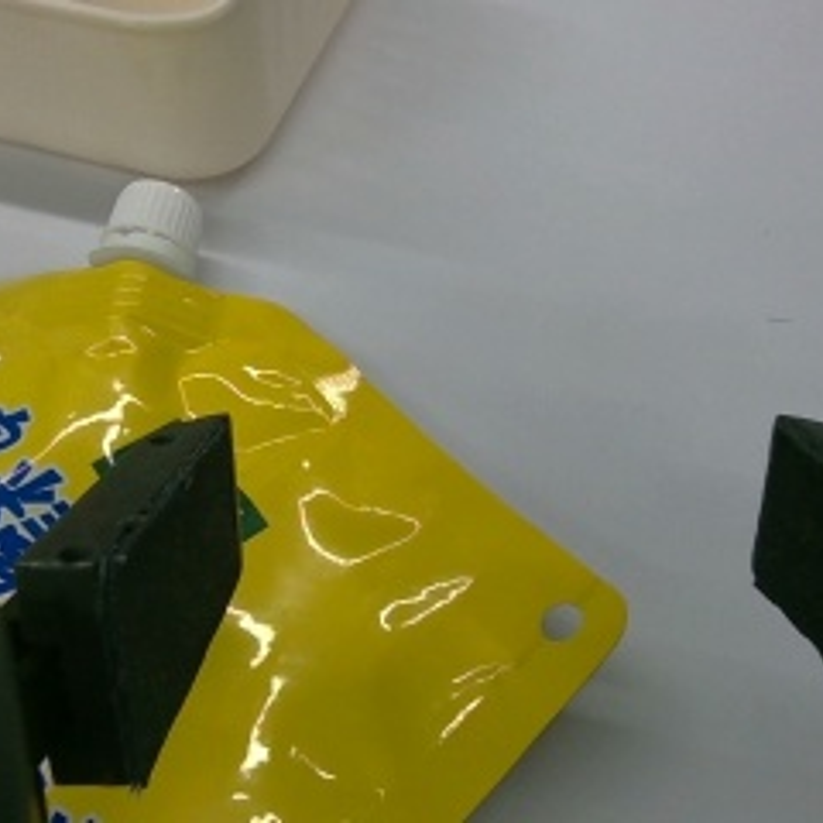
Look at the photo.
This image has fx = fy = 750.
1. Quick check: width of the white cap located at (156, 224), in centimetres? Roughly is fine.
2 centimeters
2. Tell me the distance from the viewpoint to the white cap located at (156, 224).
A: 9 centimeters
B: 16 centimeters
B: 16 centimeters
